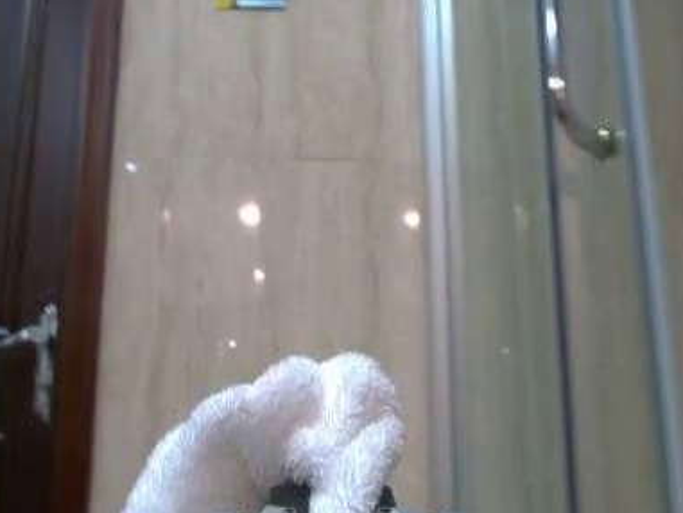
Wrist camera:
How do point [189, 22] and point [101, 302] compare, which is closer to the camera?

Point [101, 302].

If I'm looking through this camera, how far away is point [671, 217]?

97.3 cm.

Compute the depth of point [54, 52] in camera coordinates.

105.5 cm.

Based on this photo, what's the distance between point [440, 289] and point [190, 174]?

41.3 cm.

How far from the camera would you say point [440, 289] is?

88.2 cm.

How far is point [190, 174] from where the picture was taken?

92.3 cm.

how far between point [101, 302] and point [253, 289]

23.1 cm.

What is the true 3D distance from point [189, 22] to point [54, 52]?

28.2 cm.

